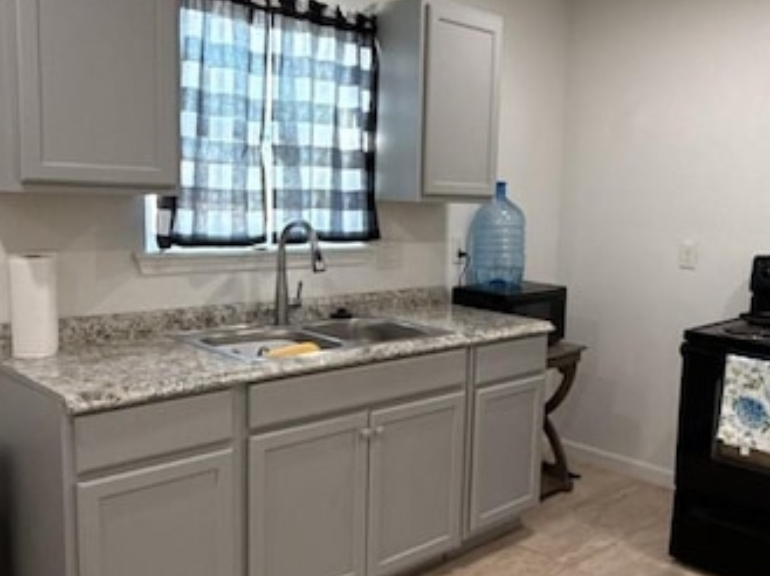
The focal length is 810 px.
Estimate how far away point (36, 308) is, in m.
2.340
